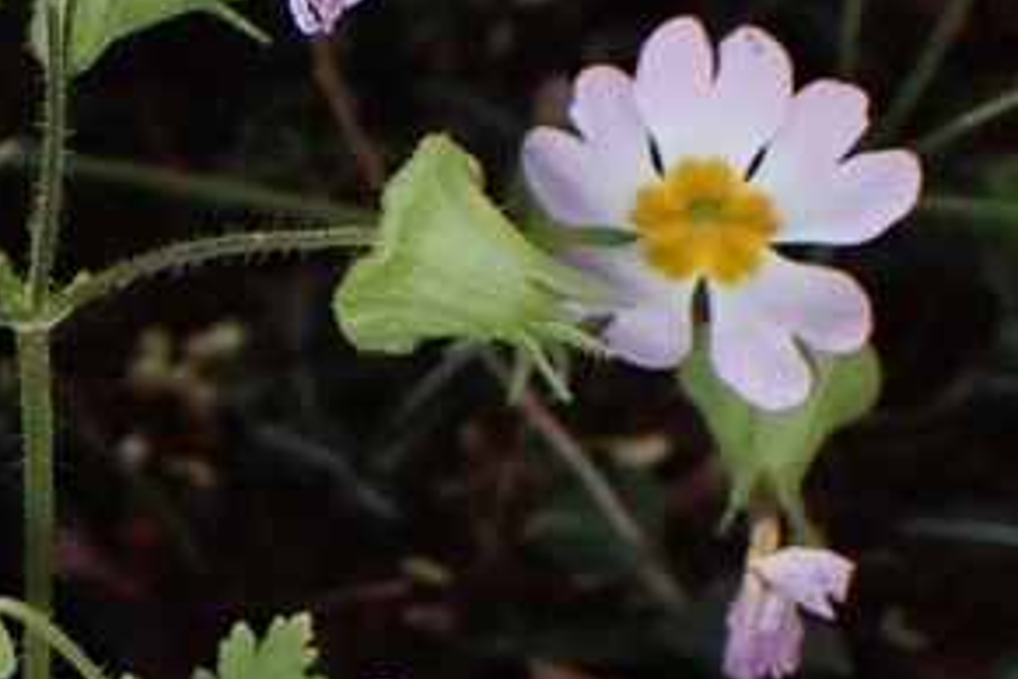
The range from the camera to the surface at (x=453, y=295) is 26.2 cm.
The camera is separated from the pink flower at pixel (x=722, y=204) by 29.2 cm.
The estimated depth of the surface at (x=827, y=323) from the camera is 29.6 cm.
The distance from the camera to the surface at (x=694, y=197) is 29.2 cm.
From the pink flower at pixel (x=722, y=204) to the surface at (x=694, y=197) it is 0.2 cm.
